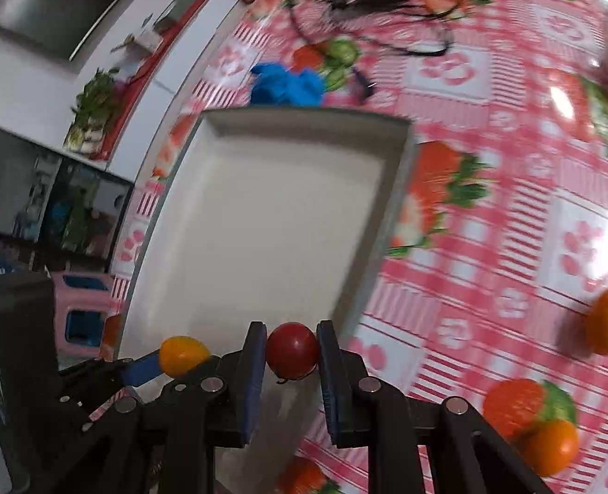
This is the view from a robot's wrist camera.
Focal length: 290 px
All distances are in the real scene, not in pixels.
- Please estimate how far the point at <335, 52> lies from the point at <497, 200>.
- Roughly 0.211 metres.
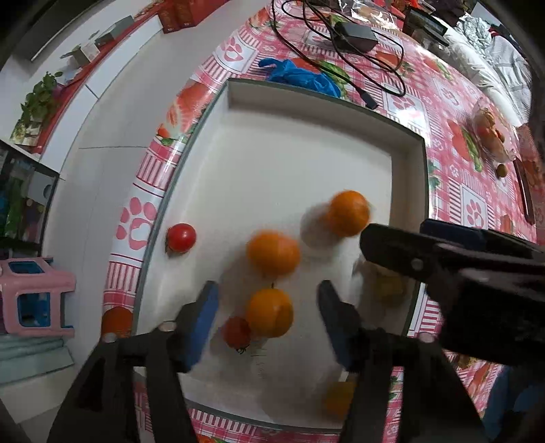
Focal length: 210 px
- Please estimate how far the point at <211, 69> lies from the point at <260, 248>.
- Roughly 0.214 metres.
